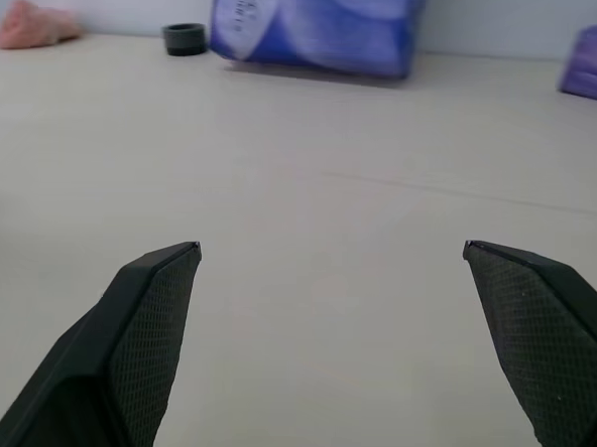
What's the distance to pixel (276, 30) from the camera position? 18.3 in
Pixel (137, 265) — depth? 3.1 in
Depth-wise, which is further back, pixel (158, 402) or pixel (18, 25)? pixel (18, 25)
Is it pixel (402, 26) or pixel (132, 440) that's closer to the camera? pixel (132, 440)
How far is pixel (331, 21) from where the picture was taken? 17.5 in
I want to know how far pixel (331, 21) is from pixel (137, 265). 17.4 in
